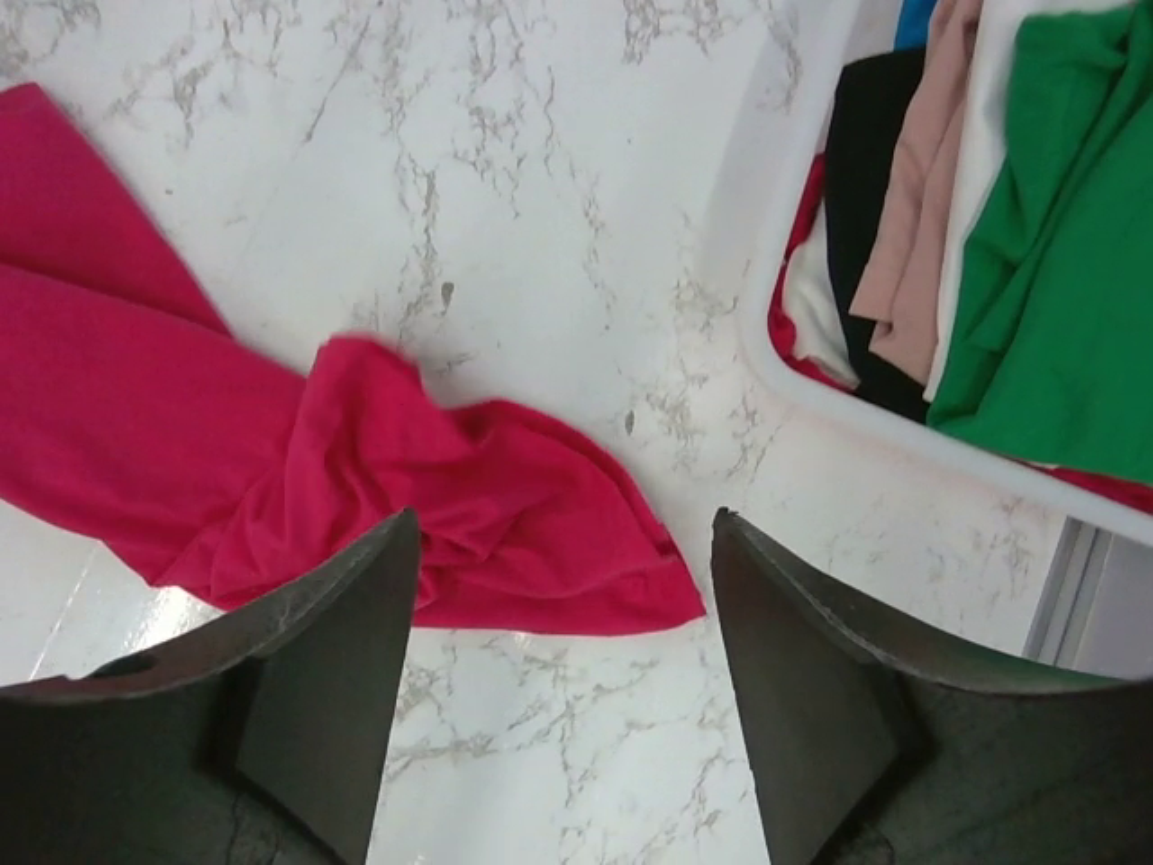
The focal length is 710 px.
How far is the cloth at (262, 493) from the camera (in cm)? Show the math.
Actual size ≈ 15.9 cm
Edges: (197, 596), (362, 337)
Size in the image = √((362 - 197)² + (596 - 337)²) = 307 px
Distance = focal length × actual size / size in the image = 710 × 15.9 / 307 = 36.8 cm
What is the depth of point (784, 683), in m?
0.100
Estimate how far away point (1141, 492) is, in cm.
35.6
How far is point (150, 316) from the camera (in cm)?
35.9
